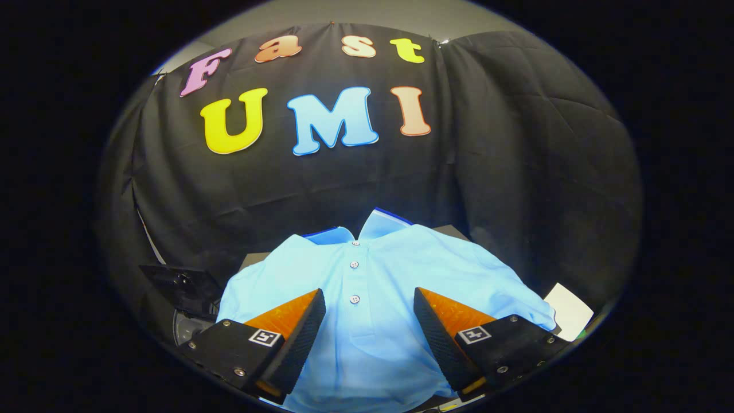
Query: Am I right that the spot at pixel (231, 238) is closer to the camera than the bench at (253, 259), or not?
Result: No
Query: How far off is the spot at pixel (457, 125) from whoever took this picture (meters)?
Result: Around 0.760 metres
Query: What is the true 3D distance from the spot at pixel (272, 242) to the spot at pixel (348, 163) (meters)?
Result: Around 0.525 metres
Query: Does the gap between the lens and the spot at pixel (226, 131) exceed 1 metre?
Result: No
Query: How far off is the spot at pixel (272, 242) from whoever took this picture (meters)?
Result: Around 0.758 metres
Query: Find the distance between the spot at pixel (362, 143) and the camera. [meters]
Result: Around 0.735 metres
Query: What's the depth to the spot at pixel (348, 163) (meters)?
Result: Around 0.750 metres
